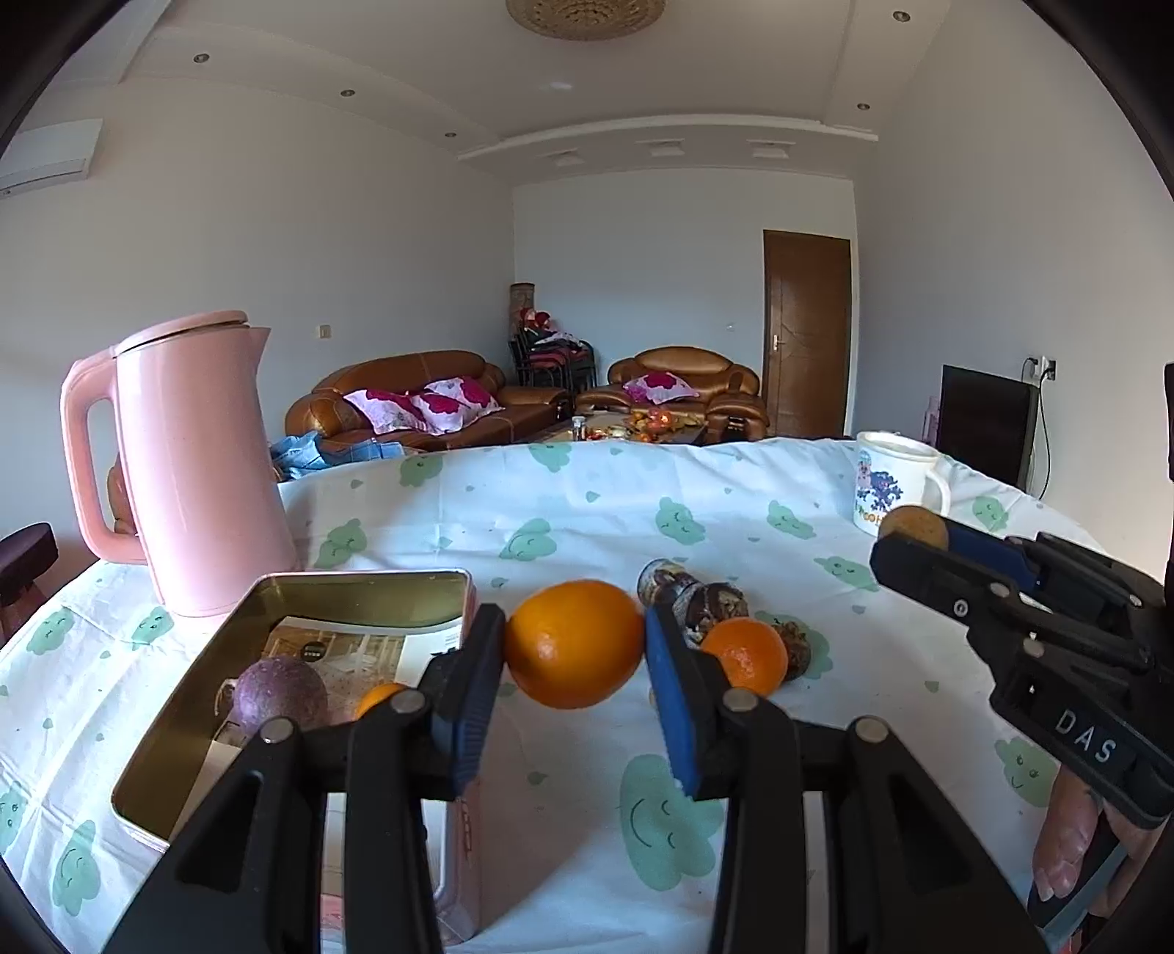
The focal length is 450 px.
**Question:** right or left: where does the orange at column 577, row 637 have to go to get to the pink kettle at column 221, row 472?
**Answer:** left

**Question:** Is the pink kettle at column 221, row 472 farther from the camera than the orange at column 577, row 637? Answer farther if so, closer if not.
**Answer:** farther

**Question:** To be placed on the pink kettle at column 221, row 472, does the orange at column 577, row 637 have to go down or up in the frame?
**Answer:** up

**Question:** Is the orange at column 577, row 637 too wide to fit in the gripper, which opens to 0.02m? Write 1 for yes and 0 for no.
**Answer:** 1

